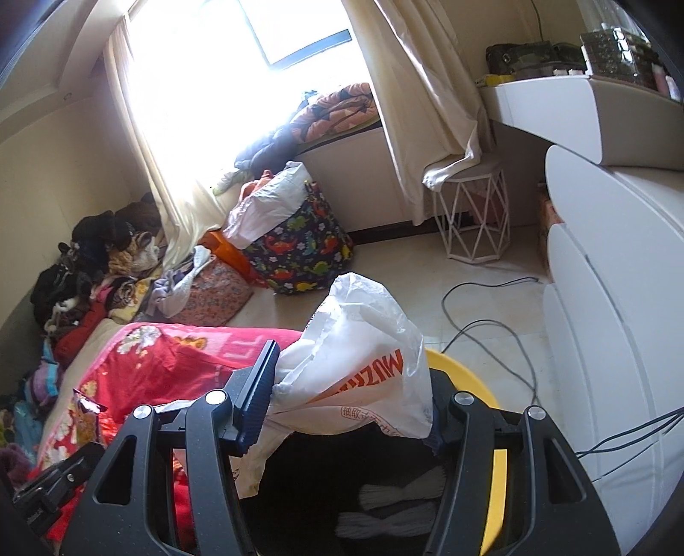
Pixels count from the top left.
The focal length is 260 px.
Q: Is the spot at <453, 270> located more distant from the camera compared to the spot at <457, 385>?
A: yes
Q: Between the spot at <283, 195> and the spot at <397, 391>, which is further from where the shot was taken?
A: spot at <283, 195>
Q: Between the spot at <453, 270> and the spot at <457, 385>, what's the distance in centimetres? Just the number.
A: 99.3
Q: Give an estimate of the distance between the spot at <217, 144> and the spot at <480, 252>. Answer in centimetres. Just the number.
A: 197.1
